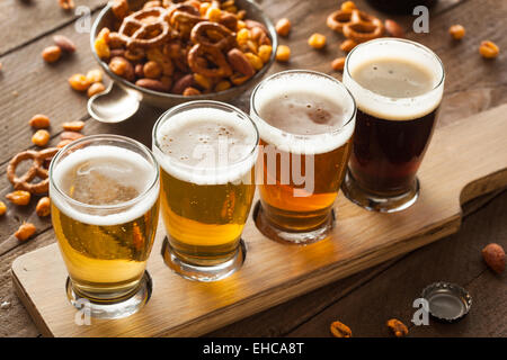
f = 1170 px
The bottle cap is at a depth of 0.716m.
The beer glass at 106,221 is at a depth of 0.613m.
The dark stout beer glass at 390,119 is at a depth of 0.692m.
